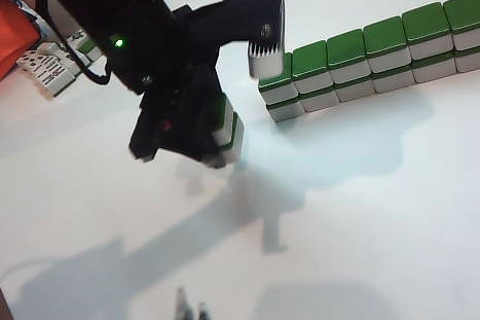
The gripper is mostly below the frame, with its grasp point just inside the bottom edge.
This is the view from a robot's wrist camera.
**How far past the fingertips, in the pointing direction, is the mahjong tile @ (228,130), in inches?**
9.9 in

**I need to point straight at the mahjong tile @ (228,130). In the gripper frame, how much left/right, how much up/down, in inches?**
0.1 in left, 4.4 in down

